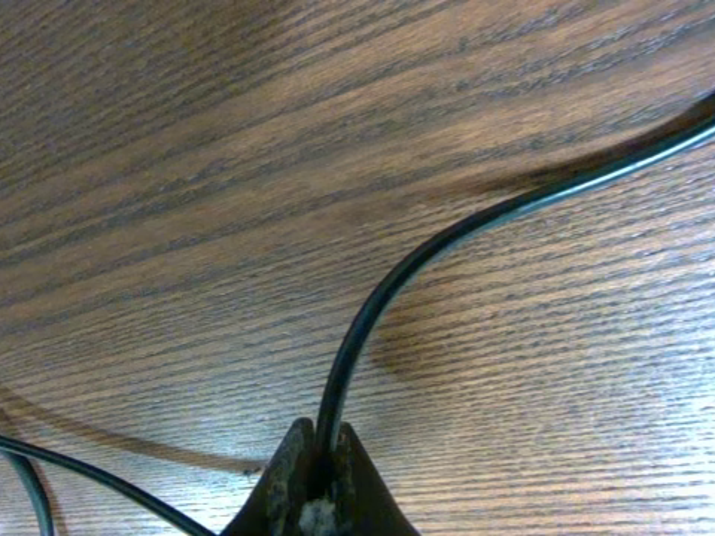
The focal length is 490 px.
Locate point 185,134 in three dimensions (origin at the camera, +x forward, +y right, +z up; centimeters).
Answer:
(10.8, -4.0, 3.1)

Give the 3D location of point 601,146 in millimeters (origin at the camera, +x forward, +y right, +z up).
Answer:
(87, 42, 21)

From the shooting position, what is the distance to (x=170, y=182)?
0.368 ft

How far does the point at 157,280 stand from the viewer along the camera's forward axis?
119 mm

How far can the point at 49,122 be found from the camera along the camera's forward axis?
118 mm

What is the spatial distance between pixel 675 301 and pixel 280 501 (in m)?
0.08

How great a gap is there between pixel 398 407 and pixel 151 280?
6.8 centimetres

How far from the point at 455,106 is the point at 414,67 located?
0.01 metres

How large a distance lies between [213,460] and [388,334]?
6.2cm

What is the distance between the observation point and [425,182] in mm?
96

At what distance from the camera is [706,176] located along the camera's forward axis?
8.4 centimetres

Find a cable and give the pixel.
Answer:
[446,240]

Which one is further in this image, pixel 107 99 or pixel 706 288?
pixel 107 99

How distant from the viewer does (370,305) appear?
10.2 centimetres

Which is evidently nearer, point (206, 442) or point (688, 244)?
point (688, 244)

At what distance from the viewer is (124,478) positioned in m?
0.14

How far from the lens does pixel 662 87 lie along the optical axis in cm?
8.2
